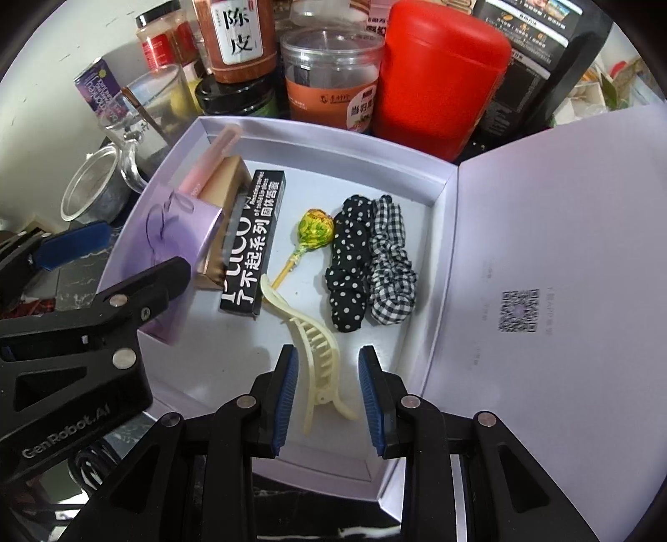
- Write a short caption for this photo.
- Robot grippers reach toward an open pale box holding a few small personal items.
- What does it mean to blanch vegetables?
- Boil them briefly, then cool them in ice water
- How far back from the lens is the spot at column 193, row 101? Tell me briefly.
- Estimated at 165 mm.
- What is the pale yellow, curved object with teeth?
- A hair claw clip
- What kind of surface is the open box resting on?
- It rests on a dark, glossy counter with jars and containers crowded behind it.
- What is the distance between the camera and the lollipop at pixel column 314, row 227? Tell me briefly.
- That's 175 mm.
